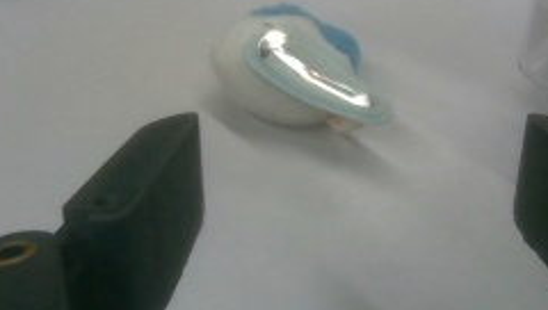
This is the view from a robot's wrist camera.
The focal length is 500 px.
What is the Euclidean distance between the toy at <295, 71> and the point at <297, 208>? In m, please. 0.053 meters
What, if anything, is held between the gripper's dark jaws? Nothing
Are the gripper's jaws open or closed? The gripper's jaws are open.
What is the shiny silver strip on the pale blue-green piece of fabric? A metal hair clip
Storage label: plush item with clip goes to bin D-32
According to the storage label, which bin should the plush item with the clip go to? Bin D-32
